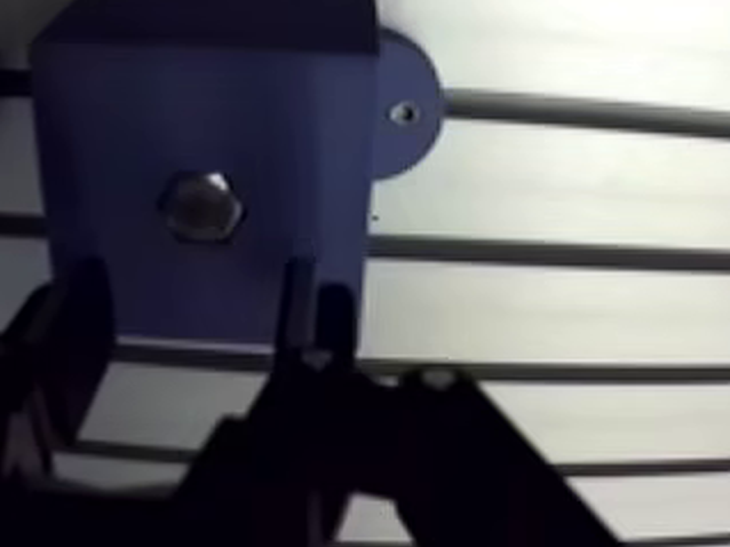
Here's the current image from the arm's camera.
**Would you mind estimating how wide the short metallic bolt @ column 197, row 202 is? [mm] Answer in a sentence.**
A grasp on the short metallic bolt @ column 197, row 202 requires a jaw opening of about 18 mm.

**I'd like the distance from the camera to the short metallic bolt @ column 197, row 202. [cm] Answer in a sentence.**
The camera sees the short metallic bolt @ column 197, row 202 at a depth of 19.0 cm.

